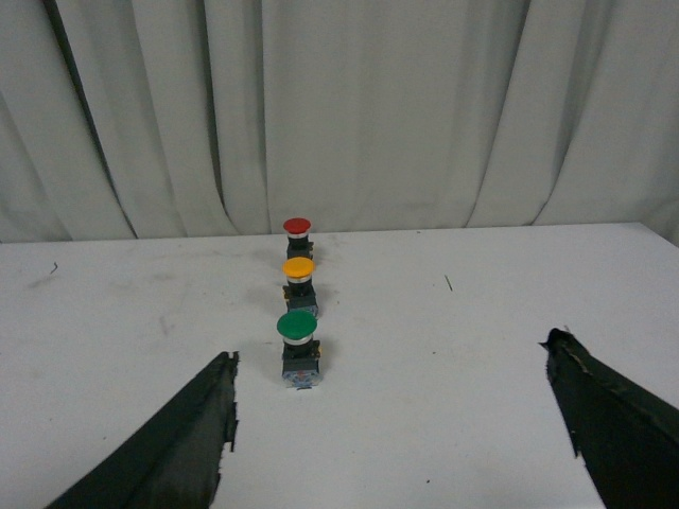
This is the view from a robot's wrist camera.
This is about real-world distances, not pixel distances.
**Question:** Pixel [552, 357] and pixel [7, 92]: distance? A rough figure will do.
**Answer:** 28 in

**Question:** What is the depth value of the yellow button? A rough figure will do.
**Answer:** 19 in

